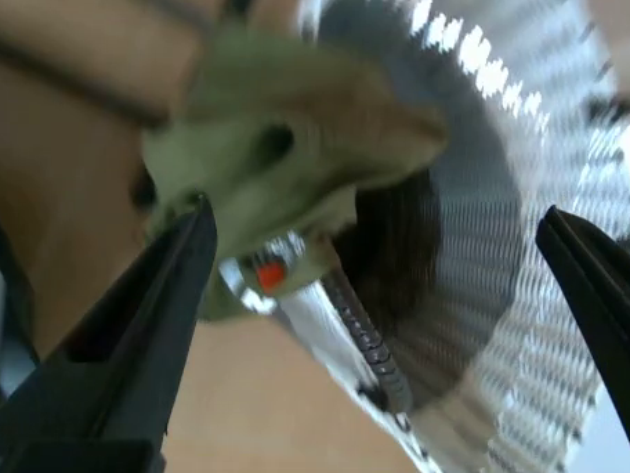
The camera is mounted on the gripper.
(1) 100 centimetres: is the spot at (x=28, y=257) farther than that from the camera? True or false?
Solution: false
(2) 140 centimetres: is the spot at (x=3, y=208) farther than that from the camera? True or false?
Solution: false
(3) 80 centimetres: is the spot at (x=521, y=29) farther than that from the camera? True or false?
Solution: false
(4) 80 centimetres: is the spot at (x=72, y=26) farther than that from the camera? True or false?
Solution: false
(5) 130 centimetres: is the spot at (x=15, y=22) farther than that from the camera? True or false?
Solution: false
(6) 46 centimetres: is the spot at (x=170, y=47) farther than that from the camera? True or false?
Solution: true
